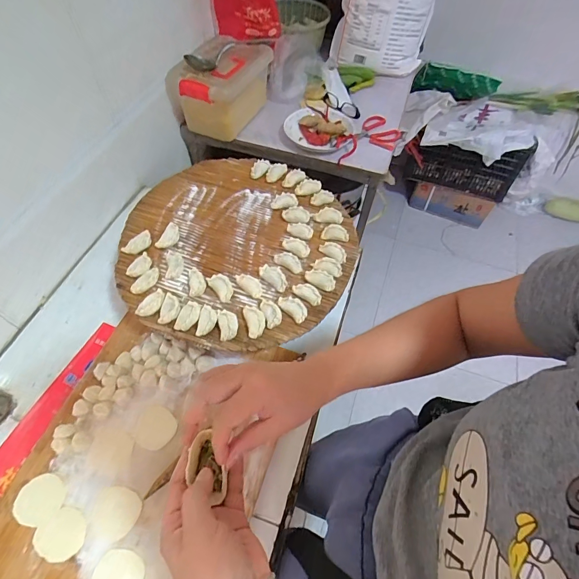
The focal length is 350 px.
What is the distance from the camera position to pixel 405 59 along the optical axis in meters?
1.211

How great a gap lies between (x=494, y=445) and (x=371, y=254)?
167.2 cm

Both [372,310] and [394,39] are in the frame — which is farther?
[372,310]

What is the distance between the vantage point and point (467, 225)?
190.1 centimetres

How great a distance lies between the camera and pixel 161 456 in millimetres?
577

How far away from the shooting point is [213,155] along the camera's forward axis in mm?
1143

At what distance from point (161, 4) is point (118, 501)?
1.194 meters

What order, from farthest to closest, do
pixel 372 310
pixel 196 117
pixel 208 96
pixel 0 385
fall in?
pixel 372 310, pixel 196 117, pixel 208 96, pixel 0 385

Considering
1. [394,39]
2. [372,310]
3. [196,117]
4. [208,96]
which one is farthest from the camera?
[372,310]

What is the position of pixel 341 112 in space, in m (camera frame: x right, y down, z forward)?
(0.158, -0.540, 1.079)

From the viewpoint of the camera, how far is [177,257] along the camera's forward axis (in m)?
0.660

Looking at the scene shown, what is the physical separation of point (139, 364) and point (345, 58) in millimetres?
1203

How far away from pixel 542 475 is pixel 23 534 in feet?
2.175

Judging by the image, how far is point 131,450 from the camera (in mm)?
580

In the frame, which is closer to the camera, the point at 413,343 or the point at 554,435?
the point at 554,435

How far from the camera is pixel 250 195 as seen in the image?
783 mm

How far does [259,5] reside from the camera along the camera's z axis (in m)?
1.110

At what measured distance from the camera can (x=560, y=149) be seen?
159.7 cm

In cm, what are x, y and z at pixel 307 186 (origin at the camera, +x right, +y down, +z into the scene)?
(4.0, -22.4, 77.1)

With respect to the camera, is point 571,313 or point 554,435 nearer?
point 554,435

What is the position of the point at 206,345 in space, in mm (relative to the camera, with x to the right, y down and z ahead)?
(-138, 93, 586)

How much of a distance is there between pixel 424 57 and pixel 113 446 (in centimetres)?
166.1

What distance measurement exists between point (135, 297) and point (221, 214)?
244 mm
